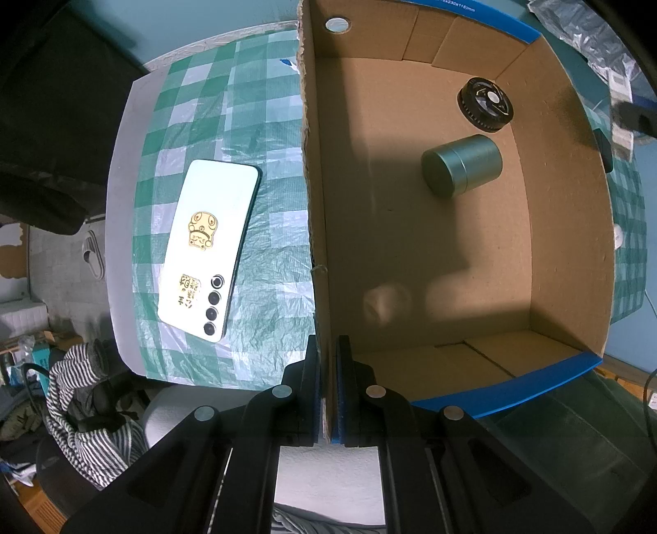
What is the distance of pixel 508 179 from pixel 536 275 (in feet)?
0.336

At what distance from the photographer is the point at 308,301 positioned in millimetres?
208

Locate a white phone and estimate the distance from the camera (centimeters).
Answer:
(210,247), 20.0 centimeters

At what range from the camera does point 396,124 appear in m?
0.192

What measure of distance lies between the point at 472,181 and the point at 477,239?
6.1cm

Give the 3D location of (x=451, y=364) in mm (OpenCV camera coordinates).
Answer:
(93, 66, 164)

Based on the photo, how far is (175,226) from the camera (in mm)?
199

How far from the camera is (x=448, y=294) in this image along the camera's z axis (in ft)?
0.668

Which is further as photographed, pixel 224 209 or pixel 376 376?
pixel 224 209

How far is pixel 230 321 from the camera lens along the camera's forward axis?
0.687 feet

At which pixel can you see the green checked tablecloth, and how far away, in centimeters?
(267, 103), 19.3 centimeters

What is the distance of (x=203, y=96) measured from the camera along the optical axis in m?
0.192

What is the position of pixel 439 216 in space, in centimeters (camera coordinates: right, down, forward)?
(9.8, -5.2, 19.8)

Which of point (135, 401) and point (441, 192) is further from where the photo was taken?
point (135, 401)

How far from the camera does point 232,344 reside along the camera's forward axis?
211 mm

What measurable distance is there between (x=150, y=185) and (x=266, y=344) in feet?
0.660

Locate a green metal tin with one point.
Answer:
(462, 166)

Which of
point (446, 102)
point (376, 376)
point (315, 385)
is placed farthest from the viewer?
point (446, 102)

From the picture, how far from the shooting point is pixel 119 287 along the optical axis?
8.23 inches

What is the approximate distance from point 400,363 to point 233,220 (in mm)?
177

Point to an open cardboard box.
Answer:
(314, 173)
